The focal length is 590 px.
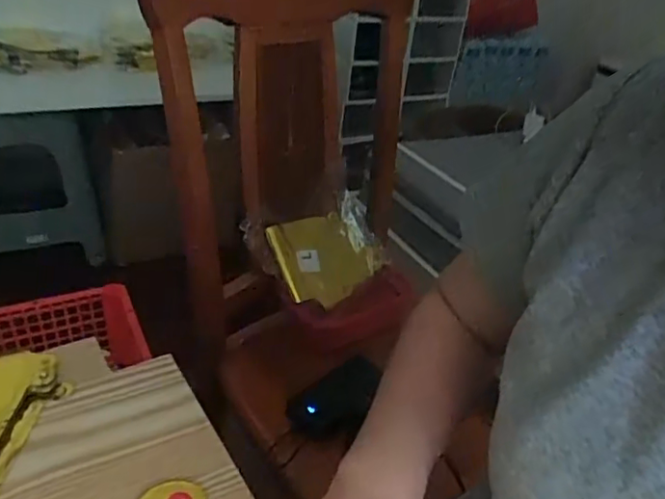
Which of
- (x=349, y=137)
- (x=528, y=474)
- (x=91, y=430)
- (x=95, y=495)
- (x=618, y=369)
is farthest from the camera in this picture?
(x=349, y=137)

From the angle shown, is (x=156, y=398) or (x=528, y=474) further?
(x=156, y=398)

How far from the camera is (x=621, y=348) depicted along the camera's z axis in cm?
24.1

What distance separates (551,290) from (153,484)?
0.817 feet

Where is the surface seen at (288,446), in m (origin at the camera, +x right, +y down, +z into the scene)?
(-0.057, 0.255, 0.769)

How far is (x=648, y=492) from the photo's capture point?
231 mm

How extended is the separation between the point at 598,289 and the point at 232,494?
0.233 meters

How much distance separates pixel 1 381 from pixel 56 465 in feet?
0.266

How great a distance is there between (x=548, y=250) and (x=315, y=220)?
763 mm

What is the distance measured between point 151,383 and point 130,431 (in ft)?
0.135

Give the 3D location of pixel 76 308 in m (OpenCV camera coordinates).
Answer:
(-0.379, 0.088, 0.879)

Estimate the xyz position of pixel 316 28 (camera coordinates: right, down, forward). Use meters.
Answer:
(-0.028, -0.394, 1.056)

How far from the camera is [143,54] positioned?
181.9cm

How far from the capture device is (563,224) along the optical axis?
0.905 ft

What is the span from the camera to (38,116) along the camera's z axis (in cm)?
142.1

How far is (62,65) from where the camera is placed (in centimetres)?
173.6

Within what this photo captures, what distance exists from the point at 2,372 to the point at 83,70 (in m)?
1.587

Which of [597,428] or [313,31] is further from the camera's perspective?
[313,31]

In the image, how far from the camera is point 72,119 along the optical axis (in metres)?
1.486

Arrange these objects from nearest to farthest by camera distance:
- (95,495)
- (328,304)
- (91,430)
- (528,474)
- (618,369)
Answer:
(618,369) < (528,474) < (95,495) < (91,430) < (328,304)

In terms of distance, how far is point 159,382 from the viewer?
0.415 meters

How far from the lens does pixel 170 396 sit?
1.335 feet

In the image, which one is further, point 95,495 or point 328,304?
point 328,304
